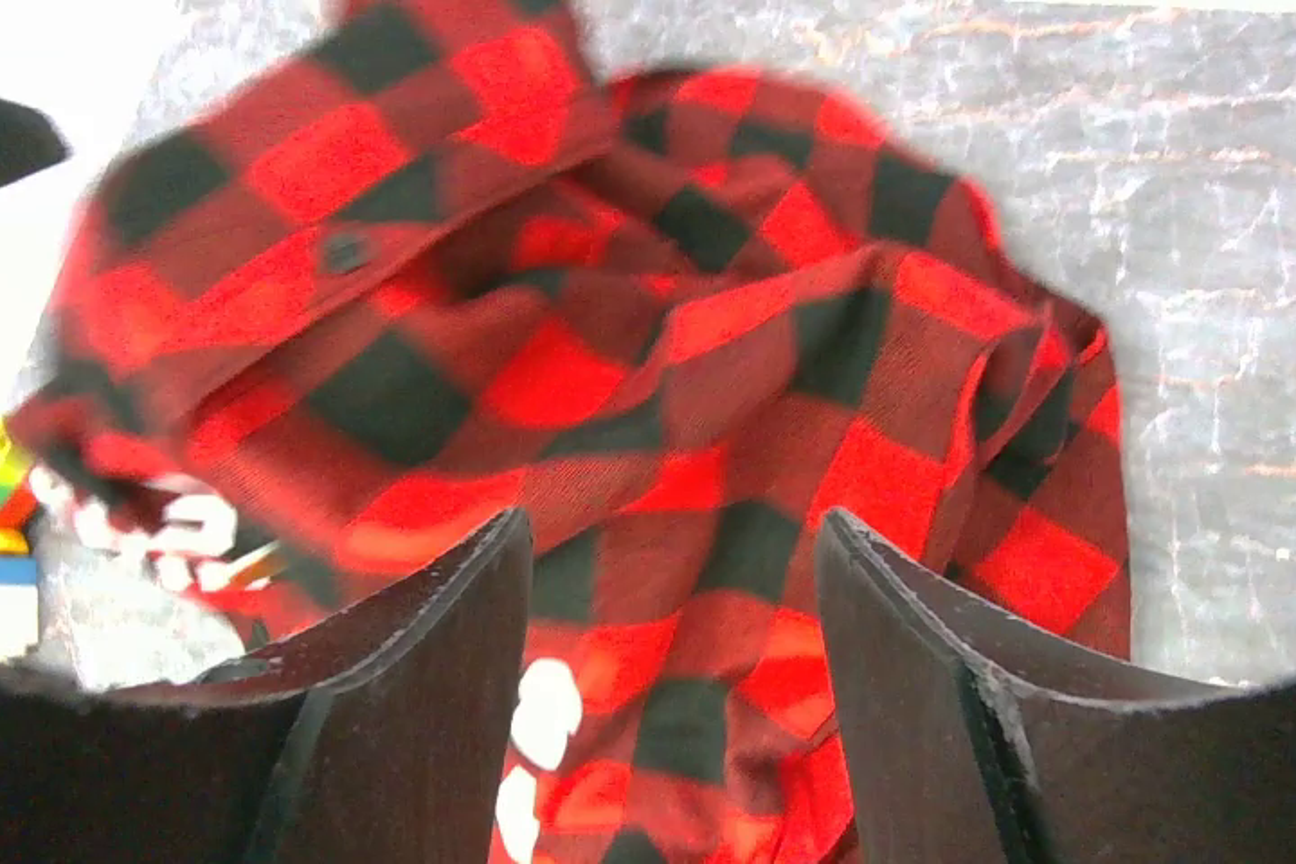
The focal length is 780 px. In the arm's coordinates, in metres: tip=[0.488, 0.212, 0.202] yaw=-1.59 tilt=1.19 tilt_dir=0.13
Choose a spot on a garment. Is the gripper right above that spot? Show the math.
Garment: at (686, 337)
Where the gripper would land: (838, 591)
Offset right in the picture: about -0.017 m
Offset up in the picture: about 0.062 m
Picture right, in the arm's axes = (cos(yaw), sin(yaw)) = (cos(-1.59), sin(-1.59)) = (-0.019, -1.000)
Picture up, in the arm's axes = (-sin(yaw), cos(yaw)) = (1.000, -0.019)
Move = offset right * picture right + offset up * picture up = -0.017 * (-0.019, -1.000) + 0.062 * (1.000, -0.019) = (0.062, 0.016) m
Goal = tip + move = (0.488, 0.212) + (0.062, 0.016) = (0.550, 0.228) m
Length of the move = sqrt(0.062^2 + 0.016^2) = 0.064 m
Lined up (within 0.02 m)? 0.064 >= 0.02, so no
